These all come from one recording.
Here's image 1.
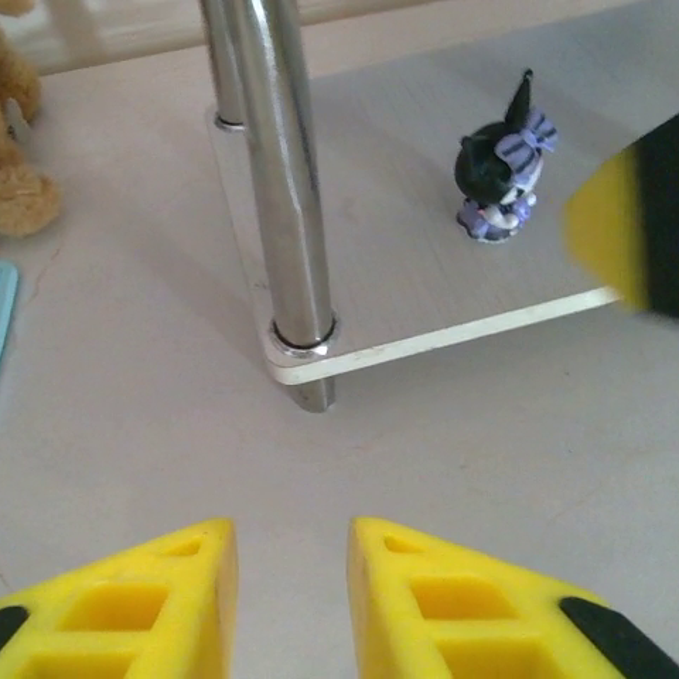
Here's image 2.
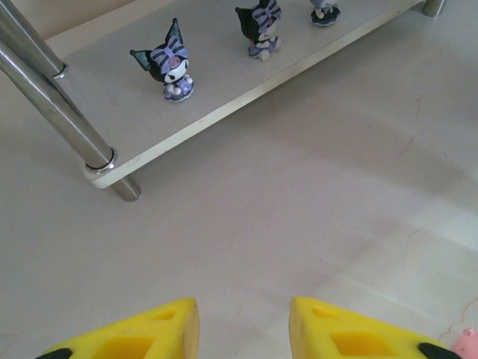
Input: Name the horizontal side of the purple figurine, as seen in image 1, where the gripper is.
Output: left
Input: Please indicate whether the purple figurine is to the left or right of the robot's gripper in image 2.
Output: right
